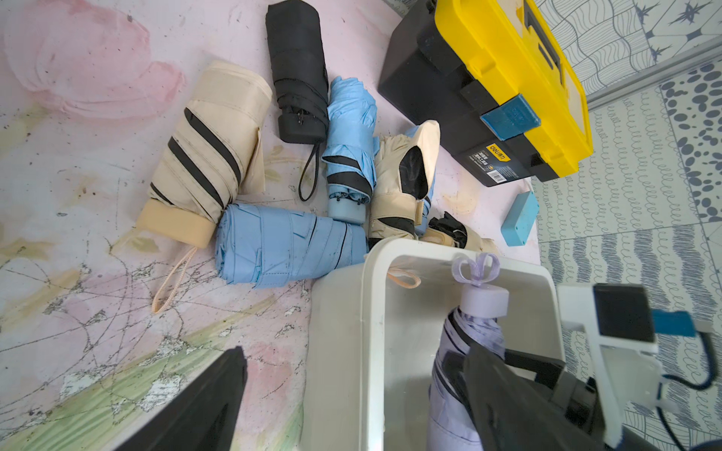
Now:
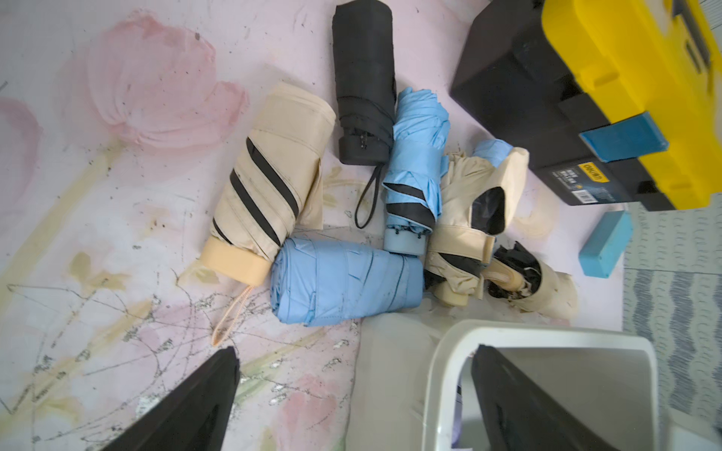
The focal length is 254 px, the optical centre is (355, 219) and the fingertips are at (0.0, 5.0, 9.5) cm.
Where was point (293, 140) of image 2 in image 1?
[230, 108]
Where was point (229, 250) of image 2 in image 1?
[169, 210]
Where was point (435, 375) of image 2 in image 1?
[365, 275]
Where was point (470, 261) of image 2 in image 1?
[404, 220]
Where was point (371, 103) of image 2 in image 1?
[305, 84]
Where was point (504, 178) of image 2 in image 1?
[419, 139]
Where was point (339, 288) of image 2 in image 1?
[285, 245]
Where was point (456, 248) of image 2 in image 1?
[391, 211]
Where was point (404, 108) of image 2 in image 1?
[336, 93]
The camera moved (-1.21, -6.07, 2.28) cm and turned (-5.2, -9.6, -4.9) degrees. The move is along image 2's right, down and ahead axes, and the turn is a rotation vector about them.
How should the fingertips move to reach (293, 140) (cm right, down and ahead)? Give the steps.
In image 1: (230, 108)
Lens distortion: small
Corrected for the turn = (230, 108) rotated by (5.2, 9.6, 4.9) degrees = (285, 79)
Parallax in y = 79 - 140 = -61 px
Pixels from centre = 79 - 219 = -140 px
Depth = (focal length * move down - pixels from centre * move ahead) / parallax = (254 * (-6.07) - (-140) * 2.28) / (-61) = (-1541.78 - (-319.2)) / (-61) = -1222.58 / (-61) = 20.0 cm
Right of the camera ~ -4.9 cm
Down from the camera ~ -5.8 cm
Offset = (right, down, depth) - fingertips = (-4.9, -5.8, 20.0) - (0.0, 5.0, 9.5) = (-4.9, -10.8, 10.5) cm
Between the fingers? no
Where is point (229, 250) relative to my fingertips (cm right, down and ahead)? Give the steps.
In image 1: (169, 210)
Lens distortion: small
Corrected for the turn = (169, 210) rotated by (5.2, 9.6, 4.9) degrees = (229, 176)
Parallax in y = 176 - 250 = -74 px
Pixels from centre = 176 - 219 = -43 px
Depth = (focal length * move down - pixels from centre * move ahead) / parallax = (254 * (-6.07) - (-43) * 2.28) / (-74) = (-1541.78 - (-98.04)) / (-74) = -1443.74 / (-74) = 19.5 cm
Right of the camera ~ -9.7 cm
Down from the camera ~ 2.2 cm
Offset = (right, down, depth) - fingertips = (-9.7, 2.2, 19.5) - (0.0, 5.0, 9.5) = (-9.7, -2.8, 10.0) cm
Between the fingers? no
